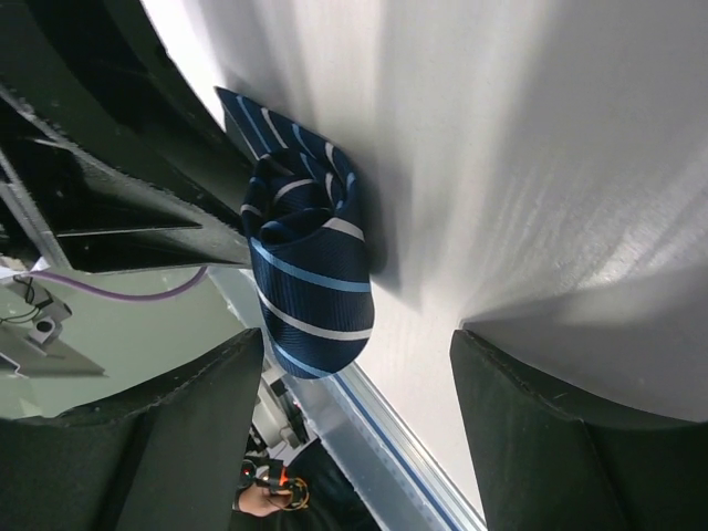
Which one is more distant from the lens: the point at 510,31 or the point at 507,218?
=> the point at 507,218
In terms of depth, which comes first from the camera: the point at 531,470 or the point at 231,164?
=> the point at 531,470
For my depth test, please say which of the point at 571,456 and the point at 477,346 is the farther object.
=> the point at 477,346
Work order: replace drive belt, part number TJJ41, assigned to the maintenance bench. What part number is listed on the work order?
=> The part number listed is TJJ41.
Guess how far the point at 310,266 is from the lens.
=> 14.1cm
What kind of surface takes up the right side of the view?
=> A smooth, pale grey, slightly shiny surface
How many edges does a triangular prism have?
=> A triangular prism has nine edges.
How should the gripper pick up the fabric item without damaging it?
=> Close the jaws gently around the bundled cloth and lift slowly so it doesn't snag or crease badly.
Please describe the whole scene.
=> A rolled or folded navy tie with light blue and white stripes sits on a pale, shiny surface, beside a black piece of equipment. Two dark gripper fingers reach in from the bottom of the view. In the background there is a metal rail, a purple cable and a person's hand holding a device with wires.
